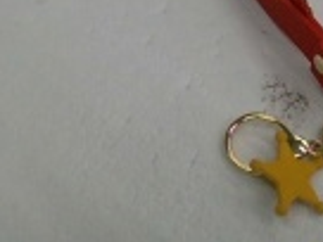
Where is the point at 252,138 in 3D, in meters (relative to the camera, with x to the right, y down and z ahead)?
(0.033, 0.006, 0.191)

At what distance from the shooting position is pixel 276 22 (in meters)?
0.220

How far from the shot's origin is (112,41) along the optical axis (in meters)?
0.215

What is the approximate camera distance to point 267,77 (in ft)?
0.678

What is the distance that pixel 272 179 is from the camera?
0.176m

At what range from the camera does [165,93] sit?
0.201m

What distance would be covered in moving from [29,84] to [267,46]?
0.321 ft

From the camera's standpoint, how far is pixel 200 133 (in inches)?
7.55

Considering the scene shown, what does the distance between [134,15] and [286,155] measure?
90 mm

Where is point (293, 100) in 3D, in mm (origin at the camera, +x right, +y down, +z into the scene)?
(49, -8, 201)

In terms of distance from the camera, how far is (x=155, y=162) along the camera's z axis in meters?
0.185

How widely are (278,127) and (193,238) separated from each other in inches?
2.09

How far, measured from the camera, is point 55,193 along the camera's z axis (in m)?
0.178

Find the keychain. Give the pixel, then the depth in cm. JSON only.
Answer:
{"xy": [297, 20], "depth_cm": 20.2}
